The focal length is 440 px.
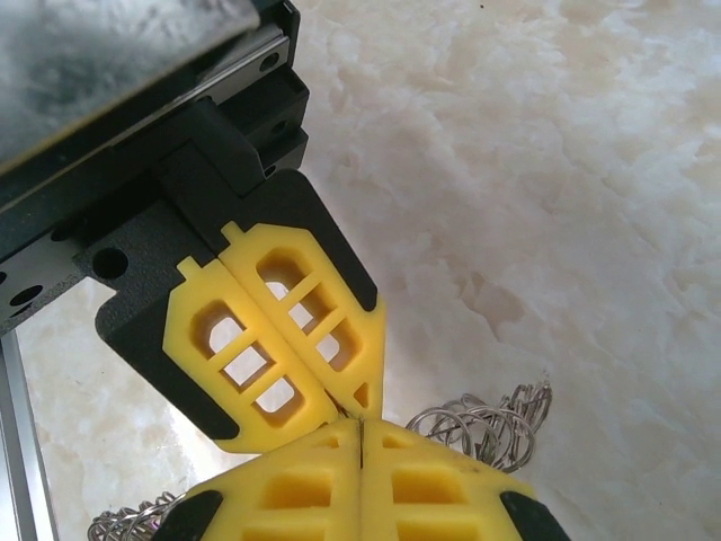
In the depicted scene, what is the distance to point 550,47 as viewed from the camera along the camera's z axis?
35.3cm

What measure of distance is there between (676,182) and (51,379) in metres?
0.43

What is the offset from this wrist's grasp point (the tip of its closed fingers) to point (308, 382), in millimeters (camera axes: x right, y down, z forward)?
(-13, -10, 10)

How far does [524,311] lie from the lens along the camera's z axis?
0.860 ft

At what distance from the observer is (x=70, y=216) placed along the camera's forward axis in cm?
8.3

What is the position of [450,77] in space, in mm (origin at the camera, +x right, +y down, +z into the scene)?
(71, -159, 353)

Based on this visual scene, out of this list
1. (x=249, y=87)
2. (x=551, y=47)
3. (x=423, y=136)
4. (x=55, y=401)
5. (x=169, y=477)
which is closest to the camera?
(x=249, y=87)

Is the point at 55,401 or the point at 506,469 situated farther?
the point at 55,401

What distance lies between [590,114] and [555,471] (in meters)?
0.25

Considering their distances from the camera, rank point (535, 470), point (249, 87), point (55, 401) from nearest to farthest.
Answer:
point (249, 87), point (535, 470), point (55, 401)

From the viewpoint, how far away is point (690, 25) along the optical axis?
34.2cm

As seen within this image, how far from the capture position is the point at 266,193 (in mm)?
97

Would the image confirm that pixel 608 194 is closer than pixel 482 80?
Yes

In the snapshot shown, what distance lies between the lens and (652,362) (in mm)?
240

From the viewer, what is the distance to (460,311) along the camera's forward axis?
268 mm

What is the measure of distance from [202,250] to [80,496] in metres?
0.24

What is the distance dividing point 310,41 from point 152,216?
36.6 centimetres

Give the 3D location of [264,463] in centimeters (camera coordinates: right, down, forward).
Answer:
(-1.6, 3.1, 7.2)

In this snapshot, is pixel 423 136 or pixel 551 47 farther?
pixel 551 47

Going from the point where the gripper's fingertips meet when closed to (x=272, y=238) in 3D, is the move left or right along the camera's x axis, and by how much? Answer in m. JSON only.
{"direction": "left", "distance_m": 0.020}

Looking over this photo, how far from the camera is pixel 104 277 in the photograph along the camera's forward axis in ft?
0.29

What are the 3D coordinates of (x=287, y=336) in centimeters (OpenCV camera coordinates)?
(-1.7, 1.4, 10.1)

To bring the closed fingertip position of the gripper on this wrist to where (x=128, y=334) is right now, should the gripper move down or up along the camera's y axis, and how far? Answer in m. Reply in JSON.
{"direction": "up", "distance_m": 0.024}

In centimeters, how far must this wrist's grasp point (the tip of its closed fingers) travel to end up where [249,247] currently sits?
4.8

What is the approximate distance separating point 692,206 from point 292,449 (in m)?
0.31

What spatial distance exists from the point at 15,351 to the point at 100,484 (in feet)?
0.39

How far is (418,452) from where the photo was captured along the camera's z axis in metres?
0.07
